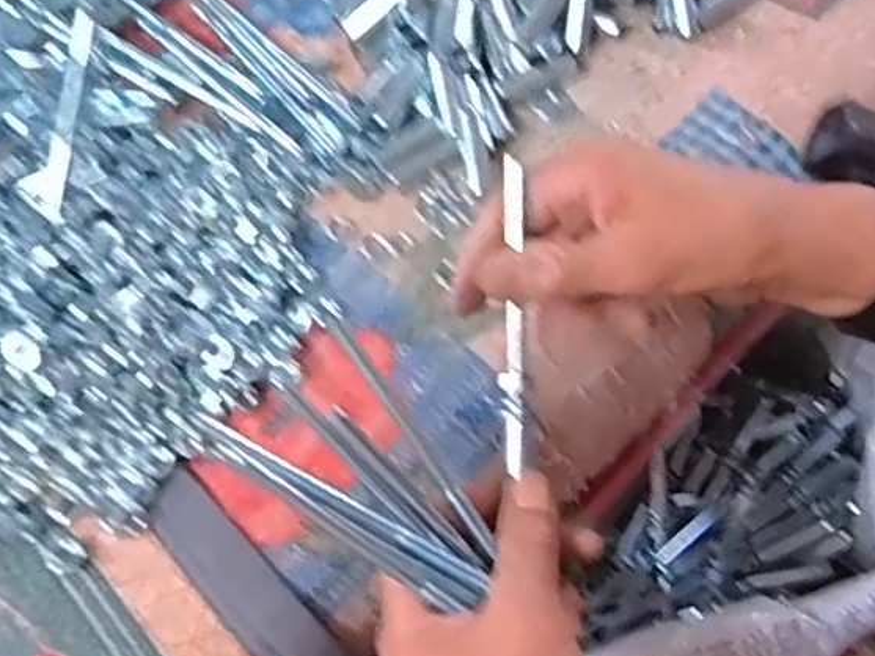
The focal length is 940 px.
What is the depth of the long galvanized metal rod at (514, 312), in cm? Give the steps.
Endpoints: (512, 155), (512, 479)
Actual size ~ 12.3 cm
Size in pixels = 479 - 155 = 324 px
Depth = focal length * actual size / size in pixels = 940 * 12.3 / 324 = 35.7 cm
